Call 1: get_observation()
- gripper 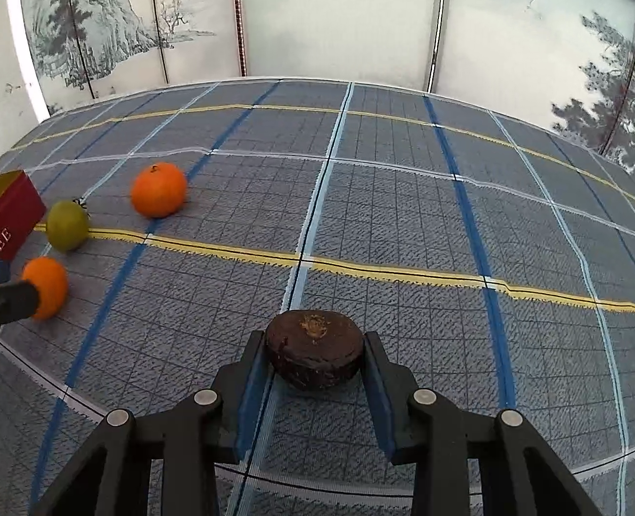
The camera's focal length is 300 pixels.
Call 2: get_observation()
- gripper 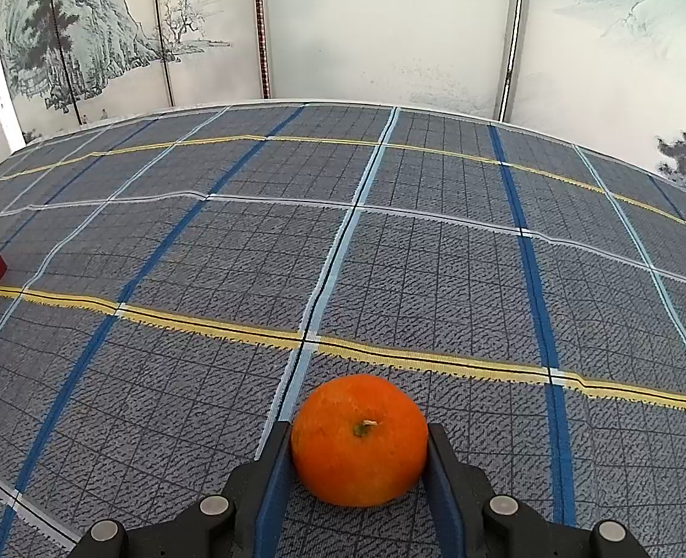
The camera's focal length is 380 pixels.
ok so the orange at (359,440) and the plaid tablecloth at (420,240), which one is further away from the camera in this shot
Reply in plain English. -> Given the orange at (359,440) and the plaid tablecloth at (420,240), the farther one from the lens is the plaid tablecloth.
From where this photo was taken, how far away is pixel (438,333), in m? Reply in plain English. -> The camera is separated from pixel (438,333) by 0.16 m.
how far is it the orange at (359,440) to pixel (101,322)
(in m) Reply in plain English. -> The actual distance between the orange at (359,440) and pixel (101,322) is close to 0.15 m.
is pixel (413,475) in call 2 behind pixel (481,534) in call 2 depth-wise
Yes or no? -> yes
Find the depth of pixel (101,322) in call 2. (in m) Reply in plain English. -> Seen from the camera, pixel (101,322) in call 2 lies at a depth of 0.16 m.
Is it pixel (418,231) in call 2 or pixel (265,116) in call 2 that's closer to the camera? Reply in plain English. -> Between pixel (418,231) in call 2 and pixel (265,116) in call 2, the one that comes first in depth is pixel (418,231) in call 2.
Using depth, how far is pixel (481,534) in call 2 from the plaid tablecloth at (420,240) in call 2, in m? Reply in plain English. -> The direct distance between pixel (481,534) in call 2 and the plaid tablecloth at (420,240) in call 2 works out to 0.16 m.
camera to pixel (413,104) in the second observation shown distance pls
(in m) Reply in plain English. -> Pixel (413,104) in the second observation shown appears at a camera distance of 0.70 m.
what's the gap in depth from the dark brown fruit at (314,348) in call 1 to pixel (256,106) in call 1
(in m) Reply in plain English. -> The camera's distance to pixel (256,106) in call 1 is greater than its distance to the dark brown fruit at (314,348) in call 1 by 0.21 m.
